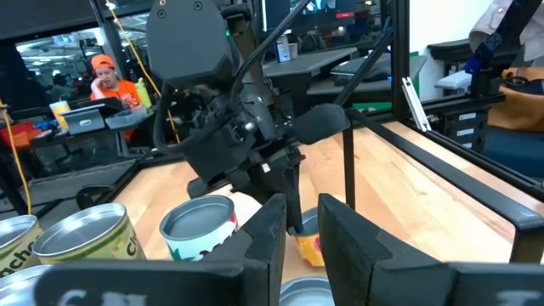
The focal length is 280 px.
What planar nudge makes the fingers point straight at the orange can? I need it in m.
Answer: Right by 0.027 m, down by 0.136 m
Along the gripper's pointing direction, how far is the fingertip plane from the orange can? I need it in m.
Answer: ~0.151 m
